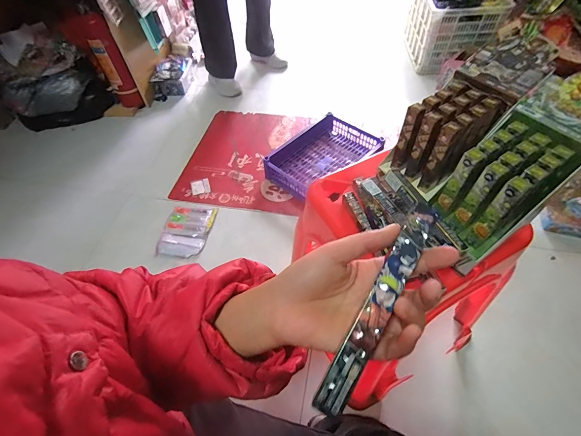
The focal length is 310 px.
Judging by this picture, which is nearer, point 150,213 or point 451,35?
point 150,213

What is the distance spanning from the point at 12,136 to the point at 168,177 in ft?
3.46

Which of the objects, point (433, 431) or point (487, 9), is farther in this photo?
point (487, 9)

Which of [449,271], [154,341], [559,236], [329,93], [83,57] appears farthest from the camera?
[329,93]

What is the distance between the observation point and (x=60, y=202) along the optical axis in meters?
1.35

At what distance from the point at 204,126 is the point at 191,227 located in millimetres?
608

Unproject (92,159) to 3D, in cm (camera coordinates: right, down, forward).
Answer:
(-97.0, -28.6, 152.2)

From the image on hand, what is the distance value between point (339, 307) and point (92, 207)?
4.380ft

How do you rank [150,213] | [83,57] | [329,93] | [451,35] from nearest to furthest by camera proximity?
[150,213], [451,35], [83,57], [329,93]

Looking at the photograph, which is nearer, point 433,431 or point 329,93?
point 433,431

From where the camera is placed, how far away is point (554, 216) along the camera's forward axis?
1.00m

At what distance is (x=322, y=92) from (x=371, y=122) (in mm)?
414

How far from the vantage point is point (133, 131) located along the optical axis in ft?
5.19

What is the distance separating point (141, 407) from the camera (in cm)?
21.2

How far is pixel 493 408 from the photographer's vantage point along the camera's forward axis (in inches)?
29.10

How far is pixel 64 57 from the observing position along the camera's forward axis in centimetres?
159.8

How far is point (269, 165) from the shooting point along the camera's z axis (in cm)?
120.6

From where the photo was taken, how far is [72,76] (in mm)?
1493

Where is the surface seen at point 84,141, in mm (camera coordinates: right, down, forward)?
(-1050, -388, 1582)

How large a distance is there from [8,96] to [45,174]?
0.42 metres

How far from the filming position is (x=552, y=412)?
717mm

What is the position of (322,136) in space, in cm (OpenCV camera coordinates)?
(13.8, -34.8, 134.3)

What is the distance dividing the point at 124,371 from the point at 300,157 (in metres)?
1.16
